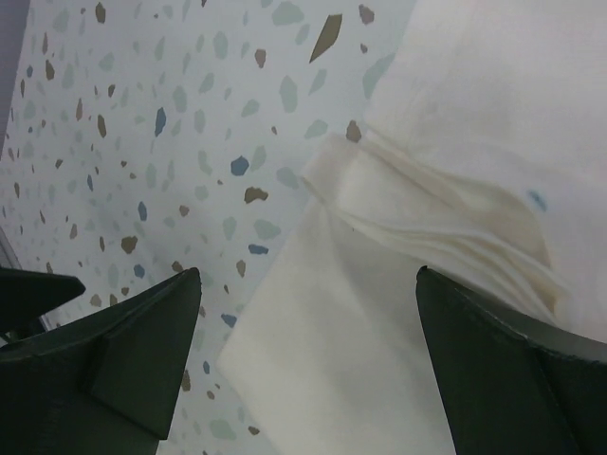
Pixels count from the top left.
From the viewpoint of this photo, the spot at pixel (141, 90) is 11.3 in away.
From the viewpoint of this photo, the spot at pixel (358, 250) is 7.2 in away.
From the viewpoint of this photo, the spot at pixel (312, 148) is 8.0 in away.
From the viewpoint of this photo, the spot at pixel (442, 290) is 4.8 in away.
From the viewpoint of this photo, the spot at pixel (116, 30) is 11.7 in away.
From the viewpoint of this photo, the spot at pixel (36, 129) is 15.7 in away.
